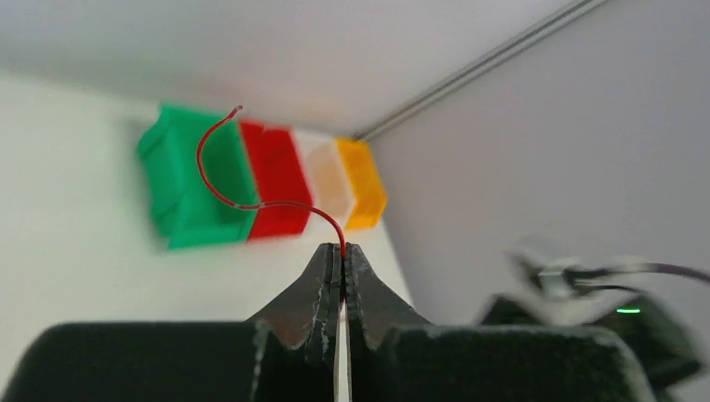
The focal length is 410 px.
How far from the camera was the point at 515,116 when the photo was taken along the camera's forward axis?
82.9 cm

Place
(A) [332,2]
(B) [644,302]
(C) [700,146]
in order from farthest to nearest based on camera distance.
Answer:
(C) [700,146] → (A) [332,2] → (B) [644,302]

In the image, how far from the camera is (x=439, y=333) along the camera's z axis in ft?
0.108

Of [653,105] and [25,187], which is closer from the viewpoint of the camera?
[25,187]

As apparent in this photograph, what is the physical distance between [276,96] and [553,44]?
1.766 ft

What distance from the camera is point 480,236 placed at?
2.883 feet

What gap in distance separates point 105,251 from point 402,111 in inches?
27.90

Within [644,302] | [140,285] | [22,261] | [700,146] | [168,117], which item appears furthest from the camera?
[700,146]

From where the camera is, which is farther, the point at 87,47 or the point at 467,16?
the point at 467,16

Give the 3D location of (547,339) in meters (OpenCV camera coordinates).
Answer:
(0.016, 0.011, 0.033)

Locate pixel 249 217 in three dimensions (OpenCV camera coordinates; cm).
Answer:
(-14.8, 2.3, 56.6)

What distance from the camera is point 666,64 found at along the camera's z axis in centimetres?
67.5

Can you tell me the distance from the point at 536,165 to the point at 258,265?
1.872ft

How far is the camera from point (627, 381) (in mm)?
31

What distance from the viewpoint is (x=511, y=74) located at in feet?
2.721

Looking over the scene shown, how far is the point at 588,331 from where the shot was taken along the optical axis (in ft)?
0.110

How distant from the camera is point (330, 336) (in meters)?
0.073

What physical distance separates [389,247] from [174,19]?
62.6cm

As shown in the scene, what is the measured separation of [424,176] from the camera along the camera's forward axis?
95.2 cm

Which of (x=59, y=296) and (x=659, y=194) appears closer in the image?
(x=59, y=296)

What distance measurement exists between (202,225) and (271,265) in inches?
5.00

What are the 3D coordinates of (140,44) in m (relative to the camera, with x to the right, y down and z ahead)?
(-0.276, -0.201, 0.510)

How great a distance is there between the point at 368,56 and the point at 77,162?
48.3 cm
